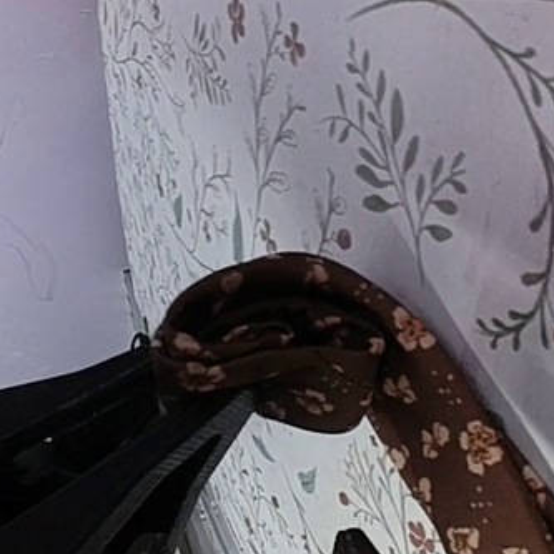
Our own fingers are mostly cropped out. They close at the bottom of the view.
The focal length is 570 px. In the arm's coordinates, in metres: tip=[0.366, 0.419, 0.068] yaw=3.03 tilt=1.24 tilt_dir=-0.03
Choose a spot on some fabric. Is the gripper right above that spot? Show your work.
Fabric: at (330, 351)
Going straight down, the gripper lands at: (456, 472)
Gap right in the picture ≈ -0.031 m
Gap up in the picture ≈ 0.015 m
Picture right, in the arm's axes = (cos(yaw), sin(yaw)) = (cos(3.03), sin(3.03)) = (-0.994, 0.111)
Picture up, in the arm's axes = (-sin(yaw), cos(yaw)) = (-0.111, -0.994)
Move = gap right · picture right + gap up · picture up = -0.031 · (-0.994, 0.111) + 0.015 · (-0.111, -0.994) = (0.029, -0.018) m
Target = tip + move = (0.366, 0.419) + (0.029, -0.018) = (0.395, 0.401) m
Length of the move = √(0.029² + (-0.018)²) = 0.034 m
Lined up (within 0.02 m)? 0.034 ≥ 0.02, so no
